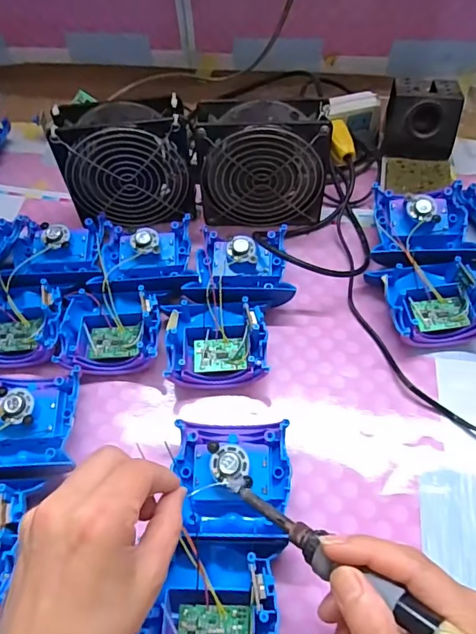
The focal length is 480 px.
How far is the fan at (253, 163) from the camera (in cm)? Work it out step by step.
Endpoints: (193, 137), (331, 137)
Physical span ~ 13.4 cm
Apparent span = 331 - 193 = 138 px
Depth = focal length * physical span / apparent span = 480 * 13.4 / 138 = 46.6 cm
